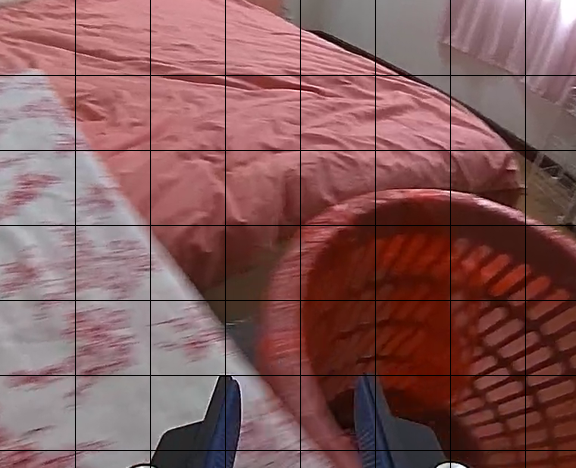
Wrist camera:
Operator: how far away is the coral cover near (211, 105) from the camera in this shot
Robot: I'd estimate 38.3 in.
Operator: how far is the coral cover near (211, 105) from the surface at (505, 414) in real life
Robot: The distance is about 32.5 in.
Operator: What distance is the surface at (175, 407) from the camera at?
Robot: It's 6.8 in away.
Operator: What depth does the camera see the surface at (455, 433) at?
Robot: Approximately 16.9 in.
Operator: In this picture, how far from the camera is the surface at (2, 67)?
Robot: Somewhere near 42.3 in.
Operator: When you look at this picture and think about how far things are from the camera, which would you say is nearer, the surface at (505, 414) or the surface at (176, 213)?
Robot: Should be the surface at (505, 414).
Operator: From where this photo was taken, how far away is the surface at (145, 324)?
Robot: Roughly 7.9 in.
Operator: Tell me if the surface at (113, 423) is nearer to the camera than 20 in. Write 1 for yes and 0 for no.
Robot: 1
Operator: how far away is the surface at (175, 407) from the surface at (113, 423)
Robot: Around 1.0 in.
